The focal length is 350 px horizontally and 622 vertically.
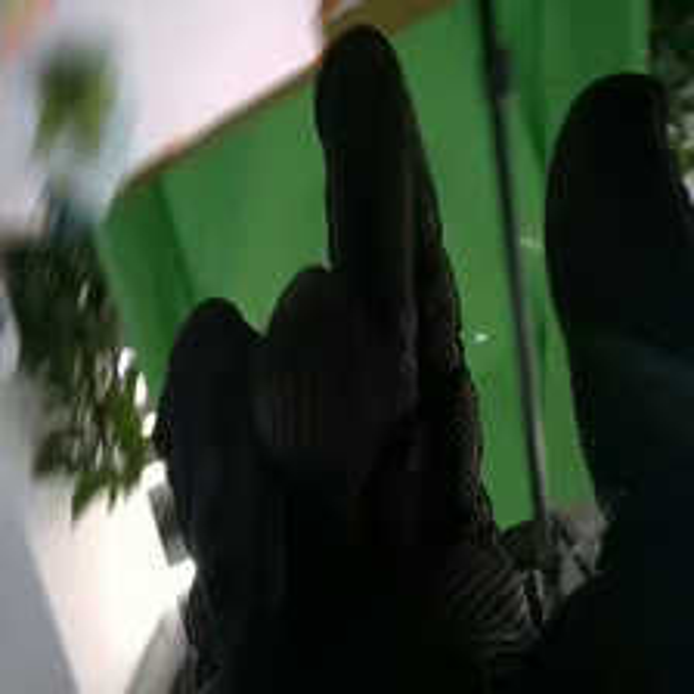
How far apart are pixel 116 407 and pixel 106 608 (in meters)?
0.890

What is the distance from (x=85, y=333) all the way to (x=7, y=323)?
0.401m

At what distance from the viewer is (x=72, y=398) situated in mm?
2482

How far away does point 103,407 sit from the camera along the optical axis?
258.6 cm

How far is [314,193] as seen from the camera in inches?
49.06

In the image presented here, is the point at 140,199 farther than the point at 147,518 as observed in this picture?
No

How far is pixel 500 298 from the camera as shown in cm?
130.8

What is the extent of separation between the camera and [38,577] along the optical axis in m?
2.223

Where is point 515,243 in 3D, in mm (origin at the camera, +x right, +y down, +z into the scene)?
(202, -69, 424)

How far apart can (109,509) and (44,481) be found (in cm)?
53.5

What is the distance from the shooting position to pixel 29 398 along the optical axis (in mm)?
2318

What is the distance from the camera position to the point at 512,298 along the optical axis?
0.433 m

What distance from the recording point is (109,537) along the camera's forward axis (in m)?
2.807

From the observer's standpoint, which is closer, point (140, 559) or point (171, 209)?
point (171, 209)

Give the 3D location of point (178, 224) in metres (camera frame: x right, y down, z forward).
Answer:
(-0.647, -0.254, 1.310)

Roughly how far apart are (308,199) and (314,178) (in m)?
0.049

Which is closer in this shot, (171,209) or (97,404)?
(171,209)

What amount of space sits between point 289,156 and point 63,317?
6.776ft

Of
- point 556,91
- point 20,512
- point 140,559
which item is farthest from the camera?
point 140,559

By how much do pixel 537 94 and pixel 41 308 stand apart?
2.887 m

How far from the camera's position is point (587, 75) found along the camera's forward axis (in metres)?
1.179

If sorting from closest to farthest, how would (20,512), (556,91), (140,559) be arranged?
(556,91)
(20,512)
(140,559)

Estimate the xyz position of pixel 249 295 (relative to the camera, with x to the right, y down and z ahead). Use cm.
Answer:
(-38.3, -10.4, 132.9)
